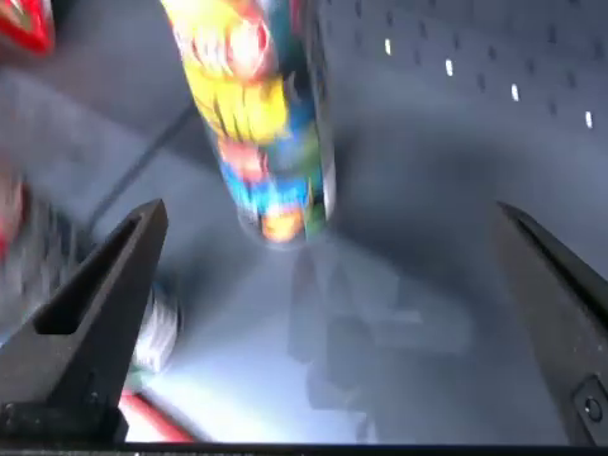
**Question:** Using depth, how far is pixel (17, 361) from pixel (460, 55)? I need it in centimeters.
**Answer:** The distance from pixel (17, 361) to pixel (460, 55) is 30.6 cm.

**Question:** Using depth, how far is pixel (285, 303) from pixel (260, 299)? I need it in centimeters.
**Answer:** The distance from pixel (285, 303) to pixel (260, 299) is 1.5 cm.

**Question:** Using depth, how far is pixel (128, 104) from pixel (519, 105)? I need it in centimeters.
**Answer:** The distance from pixel (128, 104) to pixel (519, 105) is 28.6 cm.

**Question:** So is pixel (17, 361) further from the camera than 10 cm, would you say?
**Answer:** no

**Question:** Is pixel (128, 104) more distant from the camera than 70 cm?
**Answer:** no

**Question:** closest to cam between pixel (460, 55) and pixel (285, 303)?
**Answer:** Between pixel (460, 55) and pixel (285, 303), the one closer to the camera is pixel (285, 303).

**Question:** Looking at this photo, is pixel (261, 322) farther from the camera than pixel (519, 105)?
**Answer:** no

